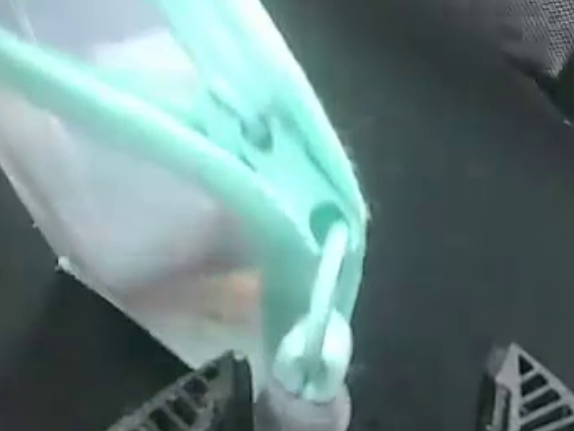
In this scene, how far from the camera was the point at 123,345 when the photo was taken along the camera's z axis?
29.6 cm

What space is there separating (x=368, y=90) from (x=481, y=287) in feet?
0.464

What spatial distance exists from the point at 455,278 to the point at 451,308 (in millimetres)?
19

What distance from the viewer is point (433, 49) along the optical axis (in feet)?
1.599

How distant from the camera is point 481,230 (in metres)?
0.389

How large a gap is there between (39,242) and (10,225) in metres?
0.013

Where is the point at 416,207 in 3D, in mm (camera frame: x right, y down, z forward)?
(67, -4, 388)

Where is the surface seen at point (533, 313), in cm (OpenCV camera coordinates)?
(11.9, 4.7, 35.9)

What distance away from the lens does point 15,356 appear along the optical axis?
0.283 meters

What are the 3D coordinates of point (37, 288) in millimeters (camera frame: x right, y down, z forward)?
(-98, 29, 303)

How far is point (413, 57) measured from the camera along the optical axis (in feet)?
1.562

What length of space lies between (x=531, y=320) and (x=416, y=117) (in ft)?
0.461

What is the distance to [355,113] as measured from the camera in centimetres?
42.5

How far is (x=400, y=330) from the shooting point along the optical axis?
0.333 m

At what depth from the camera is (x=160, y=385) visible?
287 mm

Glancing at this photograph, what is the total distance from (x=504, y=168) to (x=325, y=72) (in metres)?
0.117

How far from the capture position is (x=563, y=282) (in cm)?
37.9
